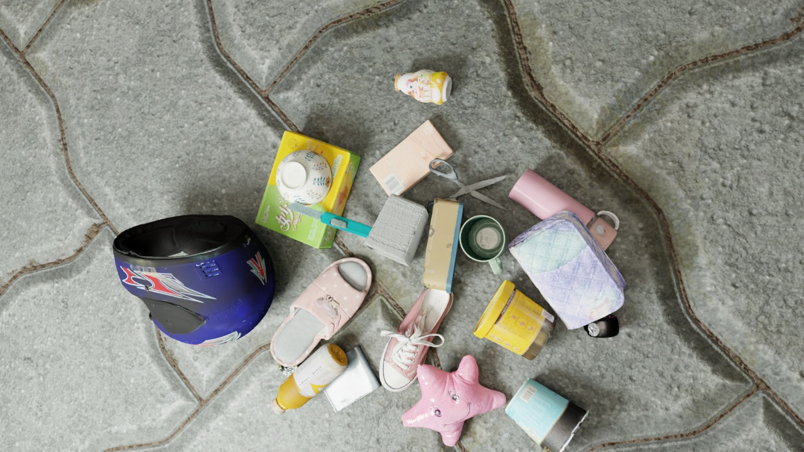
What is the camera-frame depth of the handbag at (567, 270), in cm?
101.9
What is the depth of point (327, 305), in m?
1.154
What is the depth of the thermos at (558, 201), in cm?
105.9
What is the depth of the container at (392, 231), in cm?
112.6
